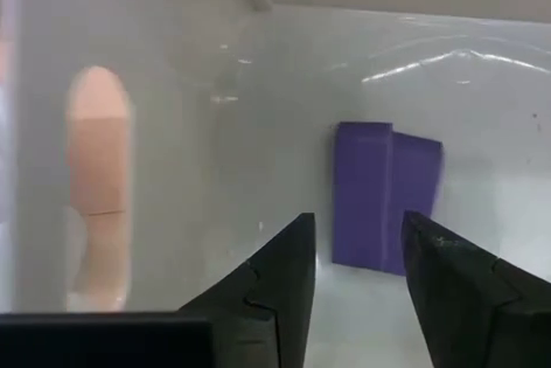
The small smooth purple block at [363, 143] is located 0.030 m from the end effector's fingertips.
